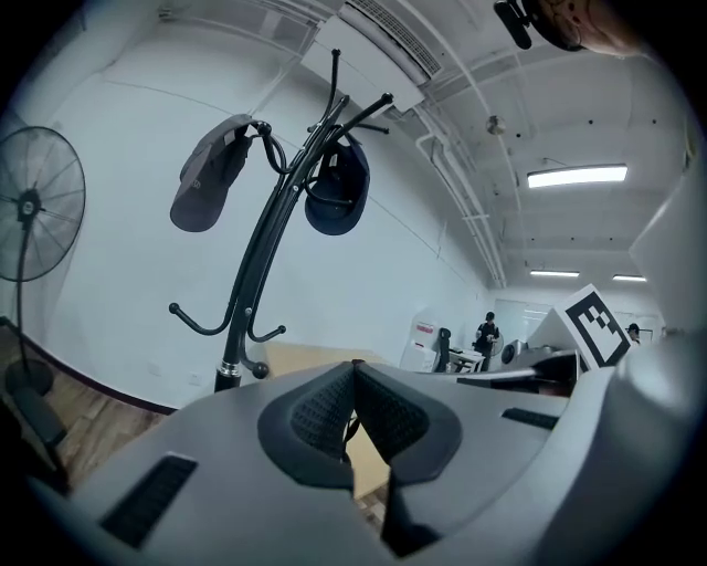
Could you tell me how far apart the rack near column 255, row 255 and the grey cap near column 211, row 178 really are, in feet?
0.8 ft

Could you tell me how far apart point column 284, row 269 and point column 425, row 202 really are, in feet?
6.6 ft

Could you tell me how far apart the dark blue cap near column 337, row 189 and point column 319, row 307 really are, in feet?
3.3 ft

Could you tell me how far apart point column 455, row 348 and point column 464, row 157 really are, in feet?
10.2 ft

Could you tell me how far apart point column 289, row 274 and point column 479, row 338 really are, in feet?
12.4 ft

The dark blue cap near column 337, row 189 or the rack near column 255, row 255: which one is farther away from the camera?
The dark blue cap

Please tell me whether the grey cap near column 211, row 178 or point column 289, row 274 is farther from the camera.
Point column 289, row 274

